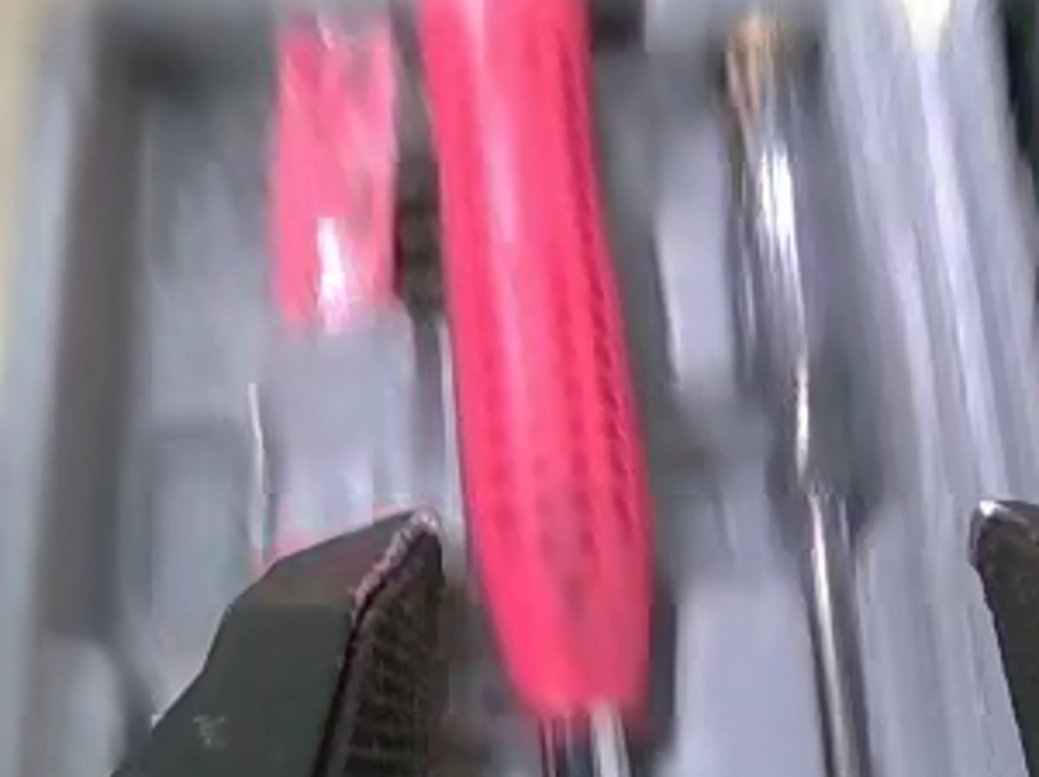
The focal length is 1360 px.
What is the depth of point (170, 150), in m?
0.19
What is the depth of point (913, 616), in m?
0.16
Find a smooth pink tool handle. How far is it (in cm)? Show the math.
Position in the image: (536, 319)
Endpoints: (452, 343), (620, 324)
Size in the image = √((620 - 452)² + (343 - 324)²) = 169 px
Physical size ≈ 2.1 cm
Depth = focal length × physical size / size in the image = 1360 × 2.1 / 169 = 16.9 cm
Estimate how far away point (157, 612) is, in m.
0.17
